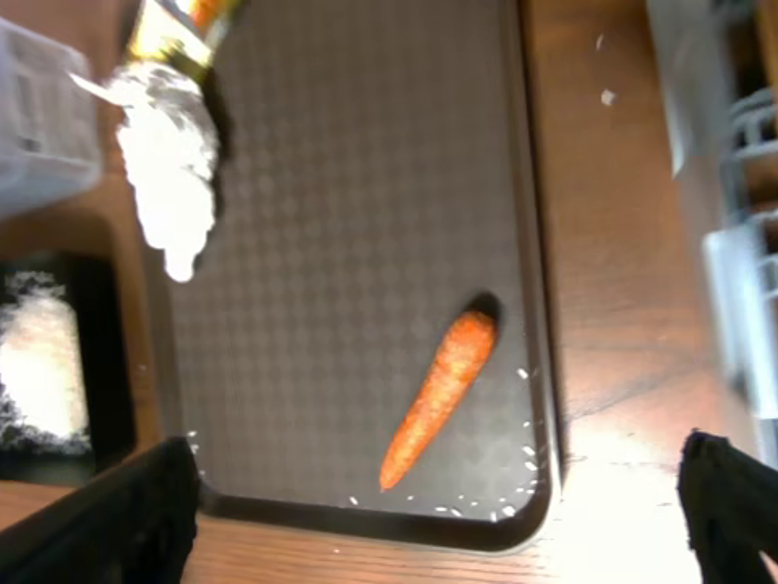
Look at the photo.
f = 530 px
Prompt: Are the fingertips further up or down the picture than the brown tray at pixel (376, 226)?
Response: In the picture, the fingertips appear further down.

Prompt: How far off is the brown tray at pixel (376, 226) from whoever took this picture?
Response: Its depth is about 13.1 inches.

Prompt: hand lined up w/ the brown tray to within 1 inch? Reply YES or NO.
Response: NO

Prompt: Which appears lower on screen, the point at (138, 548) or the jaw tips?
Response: In the picture, the point at (138, 548) appears lower than the jaw tips.

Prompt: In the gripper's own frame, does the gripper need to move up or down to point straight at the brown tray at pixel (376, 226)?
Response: It's down in the gripper's frame.

